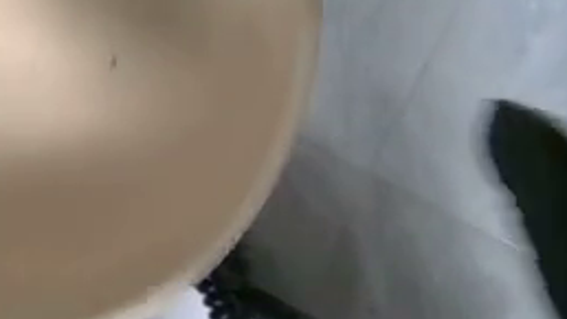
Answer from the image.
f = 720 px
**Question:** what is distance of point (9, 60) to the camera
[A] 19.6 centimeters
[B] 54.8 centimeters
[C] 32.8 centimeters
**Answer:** A

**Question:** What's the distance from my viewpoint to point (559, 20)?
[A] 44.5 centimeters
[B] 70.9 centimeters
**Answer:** B

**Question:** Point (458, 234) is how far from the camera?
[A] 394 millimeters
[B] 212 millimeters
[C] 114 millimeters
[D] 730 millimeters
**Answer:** D

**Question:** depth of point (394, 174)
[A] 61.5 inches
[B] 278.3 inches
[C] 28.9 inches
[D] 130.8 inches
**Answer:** C

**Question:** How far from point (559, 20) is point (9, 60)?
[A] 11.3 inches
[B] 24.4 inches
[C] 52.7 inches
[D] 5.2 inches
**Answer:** B

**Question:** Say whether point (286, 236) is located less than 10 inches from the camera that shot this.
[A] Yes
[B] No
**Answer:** B

